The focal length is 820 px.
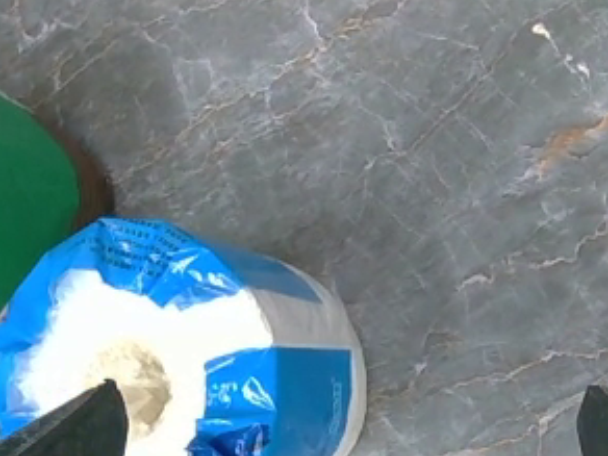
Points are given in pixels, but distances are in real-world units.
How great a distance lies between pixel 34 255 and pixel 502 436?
206 mm

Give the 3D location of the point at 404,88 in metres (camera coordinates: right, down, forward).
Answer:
(0.045, -0.060, 0.359)

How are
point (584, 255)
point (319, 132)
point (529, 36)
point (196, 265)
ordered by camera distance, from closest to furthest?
point (196, 265) → point (584, 255) → point (529, 36) → point (319, 132)

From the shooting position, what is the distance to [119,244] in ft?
0.883

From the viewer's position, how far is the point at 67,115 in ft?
1.373

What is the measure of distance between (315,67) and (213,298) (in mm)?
155

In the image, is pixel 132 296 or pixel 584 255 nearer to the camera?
pixel 132 296

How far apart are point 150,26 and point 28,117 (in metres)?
0.078

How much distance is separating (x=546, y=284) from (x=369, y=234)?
0.257 ft

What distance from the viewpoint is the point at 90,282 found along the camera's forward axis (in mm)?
269

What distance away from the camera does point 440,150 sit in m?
0.349

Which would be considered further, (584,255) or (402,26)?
(402,26)

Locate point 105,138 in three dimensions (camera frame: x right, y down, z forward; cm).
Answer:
(-9.6, -4.3, 40.9)

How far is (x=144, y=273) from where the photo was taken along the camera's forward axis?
0.265 meters

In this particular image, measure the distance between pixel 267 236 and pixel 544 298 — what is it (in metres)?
0.125

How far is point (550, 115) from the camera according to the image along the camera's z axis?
1.100ft

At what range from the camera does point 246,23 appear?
392 millimetres

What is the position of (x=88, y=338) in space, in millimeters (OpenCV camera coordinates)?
(-70, 37, 271)

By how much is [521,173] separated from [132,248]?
16.3cm

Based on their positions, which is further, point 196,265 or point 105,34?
point 105,34

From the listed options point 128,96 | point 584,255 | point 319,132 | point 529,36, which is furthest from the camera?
point 128,96

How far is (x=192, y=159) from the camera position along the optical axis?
39.0 cm

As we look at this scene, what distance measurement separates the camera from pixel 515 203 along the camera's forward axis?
0.334 metres
